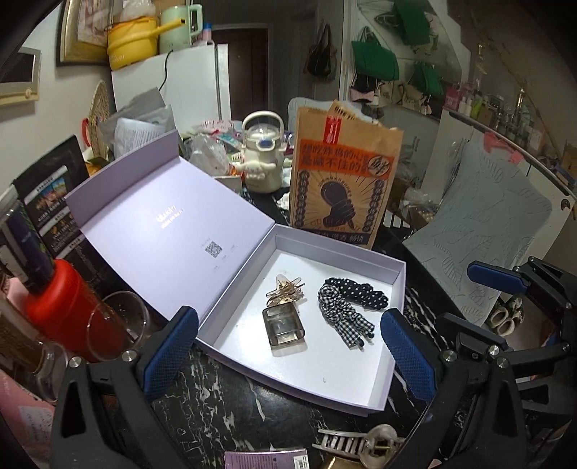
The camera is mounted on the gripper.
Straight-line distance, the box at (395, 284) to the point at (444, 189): 149.5 centimeters.
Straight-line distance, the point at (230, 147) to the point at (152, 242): 52.5 centimeters.
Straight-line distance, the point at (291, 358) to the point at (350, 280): 14.2 centimeters.
